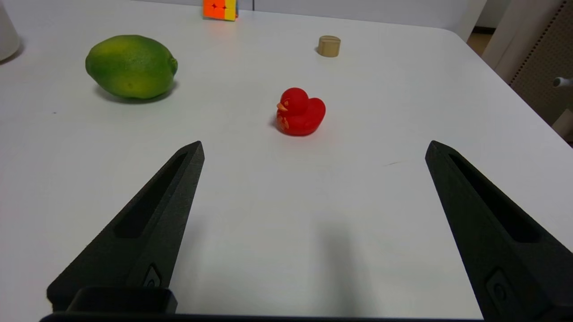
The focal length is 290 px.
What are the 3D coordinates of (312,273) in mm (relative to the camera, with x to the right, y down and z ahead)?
(15, 68, 183)

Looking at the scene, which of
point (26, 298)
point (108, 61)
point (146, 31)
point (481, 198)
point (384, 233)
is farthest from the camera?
point (146, 31)

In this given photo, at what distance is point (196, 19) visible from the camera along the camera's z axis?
1.738 feet

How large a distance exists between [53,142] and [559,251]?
0.332 meters

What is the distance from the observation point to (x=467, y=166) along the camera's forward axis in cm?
10.7

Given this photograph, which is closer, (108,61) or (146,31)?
(108,61)

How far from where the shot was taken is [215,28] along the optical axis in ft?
1.628

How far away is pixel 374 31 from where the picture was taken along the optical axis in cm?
54.5

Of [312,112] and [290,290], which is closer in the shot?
[290,290]

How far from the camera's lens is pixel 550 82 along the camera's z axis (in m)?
1.103

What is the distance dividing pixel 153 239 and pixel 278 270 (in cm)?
11.7

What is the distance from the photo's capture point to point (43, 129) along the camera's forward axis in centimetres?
26.6

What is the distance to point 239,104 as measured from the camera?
0.323 meters

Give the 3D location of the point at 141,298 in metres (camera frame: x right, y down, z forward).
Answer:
(-0.031, 0.028, 0.061)

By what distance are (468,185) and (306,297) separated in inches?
4.49

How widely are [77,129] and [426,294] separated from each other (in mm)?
317

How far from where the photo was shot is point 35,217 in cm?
19.7
